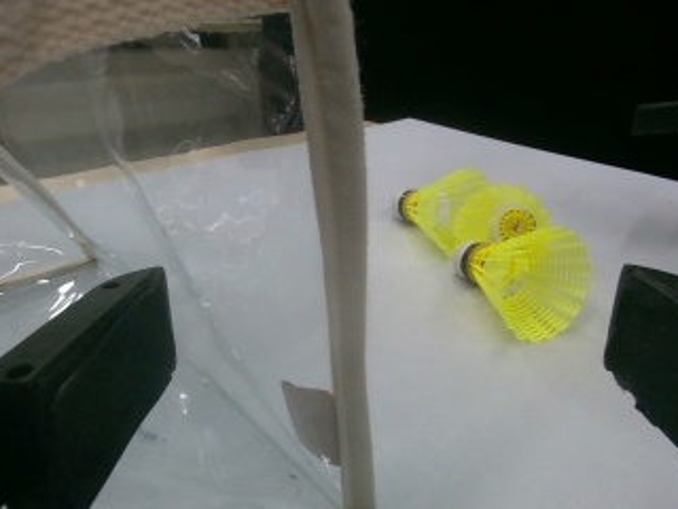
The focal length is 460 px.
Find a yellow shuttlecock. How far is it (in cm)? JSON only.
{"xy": [530, 270], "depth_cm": 28.7}
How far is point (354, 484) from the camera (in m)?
0.149
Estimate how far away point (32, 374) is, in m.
0.058
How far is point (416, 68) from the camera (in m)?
1.209
